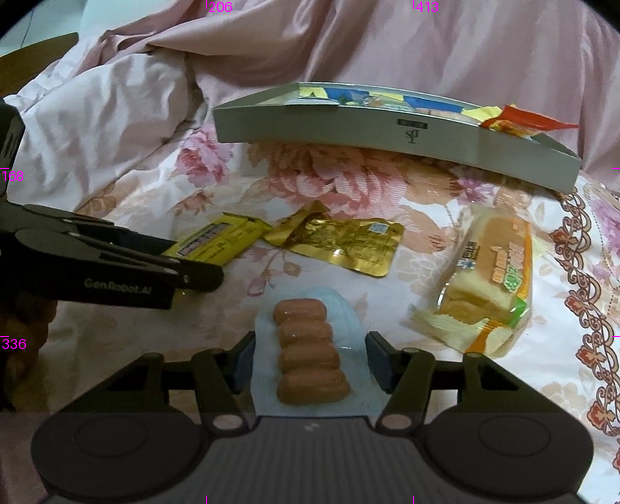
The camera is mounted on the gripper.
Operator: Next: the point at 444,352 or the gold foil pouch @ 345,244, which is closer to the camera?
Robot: The point at 444,352
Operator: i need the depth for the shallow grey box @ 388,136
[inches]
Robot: Roughly 8.0 inches
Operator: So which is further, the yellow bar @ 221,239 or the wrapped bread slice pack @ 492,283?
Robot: The yellow bar
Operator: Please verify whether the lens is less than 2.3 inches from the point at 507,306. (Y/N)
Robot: N
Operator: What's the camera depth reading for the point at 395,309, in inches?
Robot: Roughly 7.1 inches
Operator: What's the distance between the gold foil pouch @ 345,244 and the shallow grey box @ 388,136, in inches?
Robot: Roughly 3.7 inches
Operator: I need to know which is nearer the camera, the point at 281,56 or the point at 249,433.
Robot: The point at 249,433
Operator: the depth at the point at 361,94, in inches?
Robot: Roughly 15.3 inches
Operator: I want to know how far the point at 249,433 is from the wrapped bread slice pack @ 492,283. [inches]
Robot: Roughly 5.2 inches
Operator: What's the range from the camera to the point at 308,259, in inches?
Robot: Roughly 8.6 inches
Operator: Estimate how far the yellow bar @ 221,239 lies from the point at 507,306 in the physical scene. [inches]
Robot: Roughly 7.8 inches
